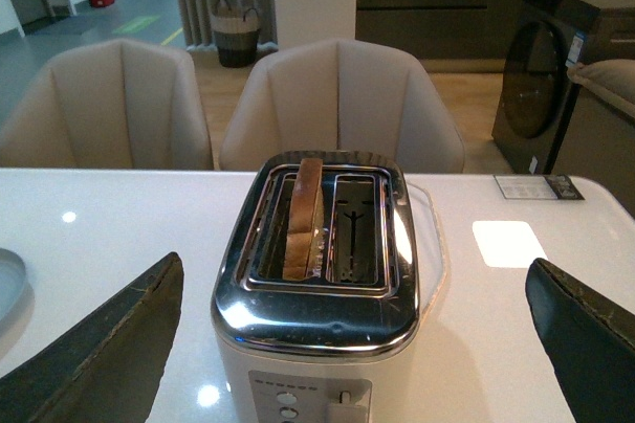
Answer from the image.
Compute the distance along the gripper's forward axis from the finger tips to the bread @ (304, 220). (in cm) A rough figure will do. Answer: 19 cm.
Which direction and how far sideways to align the fingertips with the bread @ (304, 220) in cm? A rough figure will do. Answer: Left 2 cm.
how about the toaster @ (320, 323), up or down from the gripper axis in the gripper cam? Answer: Down.
